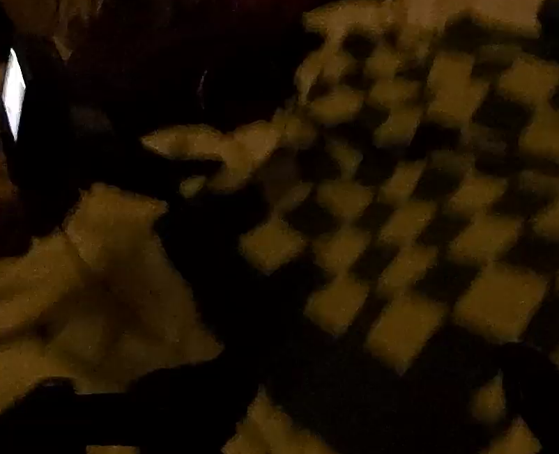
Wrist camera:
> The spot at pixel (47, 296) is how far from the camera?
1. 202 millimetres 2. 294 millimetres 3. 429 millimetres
3.
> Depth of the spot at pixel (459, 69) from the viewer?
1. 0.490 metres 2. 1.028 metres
1.
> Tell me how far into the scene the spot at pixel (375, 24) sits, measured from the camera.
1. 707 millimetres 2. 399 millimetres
1.
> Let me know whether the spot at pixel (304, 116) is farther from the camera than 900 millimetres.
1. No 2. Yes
1.
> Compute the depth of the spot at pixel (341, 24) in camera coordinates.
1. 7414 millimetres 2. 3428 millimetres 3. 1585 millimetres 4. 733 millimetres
4.
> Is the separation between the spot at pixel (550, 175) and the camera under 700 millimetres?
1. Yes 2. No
1.
